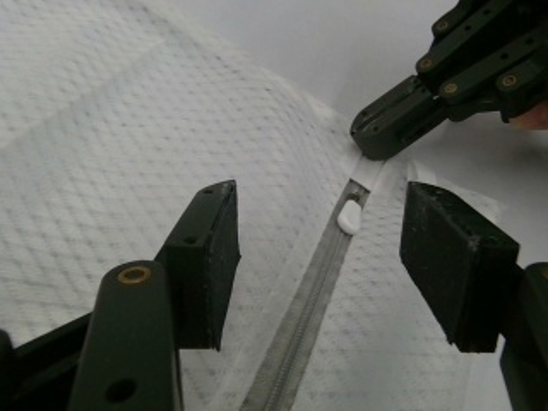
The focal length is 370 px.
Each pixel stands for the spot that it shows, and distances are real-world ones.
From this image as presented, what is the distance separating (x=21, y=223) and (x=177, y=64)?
0.10m

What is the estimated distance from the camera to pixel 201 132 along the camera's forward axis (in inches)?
6.87

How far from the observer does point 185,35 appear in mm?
201

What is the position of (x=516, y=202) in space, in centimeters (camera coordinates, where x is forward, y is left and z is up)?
(21.7, -14.5, 0.1)

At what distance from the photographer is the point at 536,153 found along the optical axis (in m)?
0.24

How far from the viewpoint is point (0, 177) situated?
0.14m

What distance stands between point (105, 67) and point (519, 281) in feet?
0.60

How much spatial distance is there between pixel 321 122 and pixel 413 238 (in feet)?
0.36

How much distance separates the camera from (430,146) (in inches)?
8.55

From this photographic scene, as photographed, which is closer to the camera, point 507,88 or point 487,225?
point 487,225

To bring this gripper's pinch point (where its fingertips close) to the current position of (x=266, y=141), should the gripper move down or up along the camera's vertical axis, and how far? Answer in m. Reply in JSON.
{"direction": "up", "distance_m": 0.038}

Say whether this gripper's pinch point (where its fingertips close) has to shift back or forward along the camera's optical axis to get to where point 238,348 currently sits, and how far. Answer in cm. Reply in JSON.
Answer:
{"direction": "forward", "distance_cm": 2.3}

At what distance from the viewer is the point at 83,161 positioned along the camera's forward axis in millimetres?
152

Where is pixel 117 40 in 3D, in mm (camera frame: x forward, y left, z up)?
(186, 78, 83)

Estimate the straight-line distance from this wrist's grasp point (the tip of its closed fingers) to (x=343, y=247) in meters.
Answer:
0.06

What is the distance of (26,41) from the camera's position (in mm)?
171

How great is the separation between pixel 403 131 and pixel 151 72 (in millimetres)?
126

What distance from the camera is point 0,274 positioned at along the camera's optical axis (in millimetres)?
126

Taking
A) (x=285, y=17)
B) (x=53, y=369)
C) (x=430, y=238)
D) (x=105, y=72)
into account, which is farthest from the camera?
(x=285, y=17)

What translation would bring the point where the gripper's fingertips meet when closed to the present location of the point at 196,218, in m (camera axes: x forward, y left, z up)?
(-0.025, 0.032, 0.003)

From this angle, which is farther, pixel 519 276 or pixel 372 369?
pixel 372 369

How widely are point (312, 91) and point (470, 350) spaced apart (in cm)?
16.3

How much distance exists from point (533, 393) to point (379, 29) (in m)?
0.25

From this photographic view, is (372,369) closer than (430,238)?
No

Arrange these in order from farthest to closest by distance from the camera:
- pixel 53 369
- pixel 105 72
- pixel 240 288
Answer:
pixel 105 72
pixel 240 288
pixel 53 369

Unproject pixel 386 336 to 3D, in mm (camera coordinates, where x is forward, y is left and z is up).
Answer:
(154, -47, -55)

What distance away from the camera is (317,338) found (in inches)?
5.71
